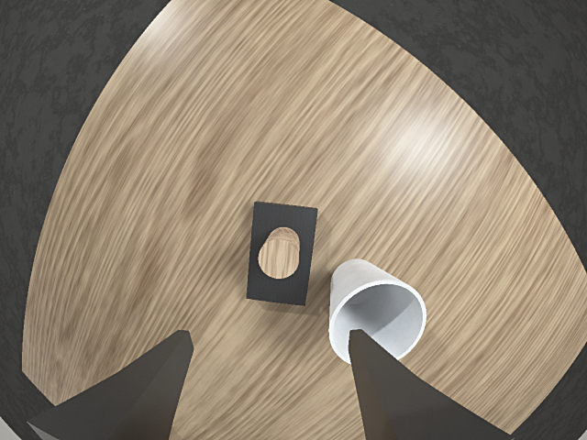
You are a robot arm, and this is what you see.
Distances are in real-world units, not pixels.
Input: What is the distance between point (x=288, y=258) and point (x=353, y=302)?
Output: 128 millimetres.
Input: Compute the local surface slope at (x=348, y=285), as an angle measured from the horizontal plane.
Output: 83 degrees.
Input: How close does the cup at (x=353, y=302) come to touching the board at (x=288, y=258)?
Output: 24 millimetres.
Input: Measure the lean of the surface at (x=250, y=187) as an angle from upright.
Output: 90 degrees.
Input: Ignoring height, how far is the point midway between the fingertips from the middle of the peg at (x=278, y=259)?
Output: 5 millimetres.
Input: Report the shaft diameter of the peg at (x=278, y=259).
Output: 32 millimetres.
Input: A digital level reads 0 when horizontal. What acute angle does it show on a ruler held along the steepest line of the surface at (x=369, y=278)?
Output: 84 degrees.
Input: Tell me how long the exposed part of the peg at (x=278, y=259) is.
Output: 63 millimetres.
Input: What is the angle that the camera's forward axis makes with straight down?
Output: 7 degrees.
